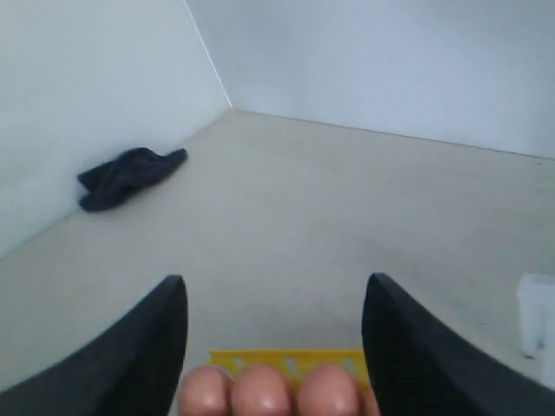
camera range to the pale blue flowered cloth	Not in frame.
